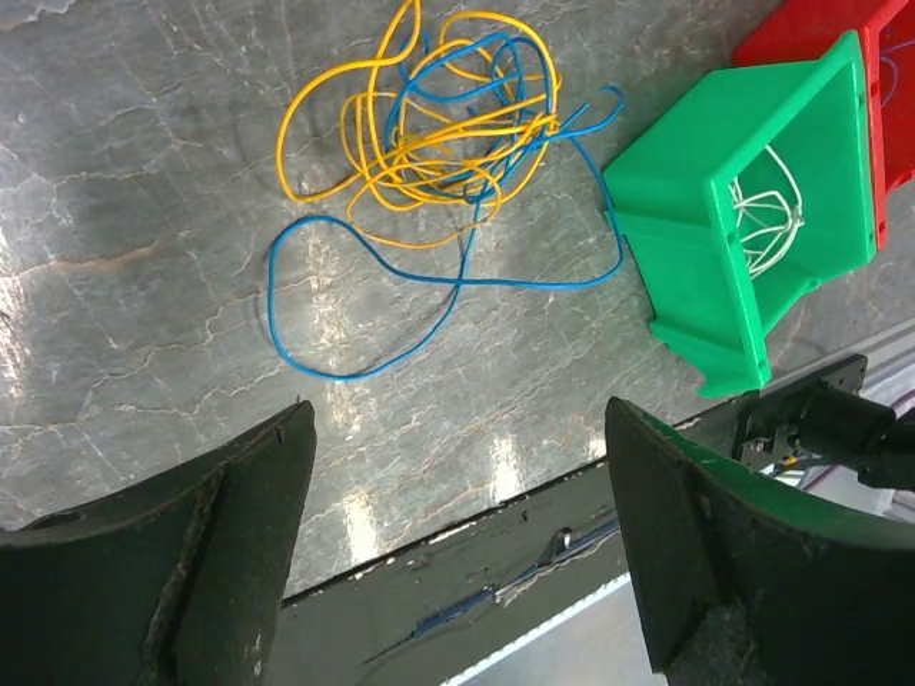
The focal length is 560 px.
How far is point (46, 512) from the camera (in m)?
0.211
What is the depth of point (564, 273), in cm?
31.5
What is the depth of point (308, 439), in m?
0.146
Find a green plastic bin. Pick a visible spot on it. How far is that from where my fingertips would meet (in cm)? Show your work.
Where the fingertips would meet: at (457, 417), depth ~ 14.9 cm
Green plastic bin: at (827, 167), depth ~ 31.4 cm
Ahead = object depth - fingertip depth = 31.4 - 14.9 = 16.5 cm
Right of the fingertips ~ 20.7 cm
Down from the fingertips ~ -12.0 cm
Distance = sqrt(ahead**2 + right**2 + down**2) = sqrt(16.5**2 + 20.7**2 + (-12.0)**2) = 29.1 cm
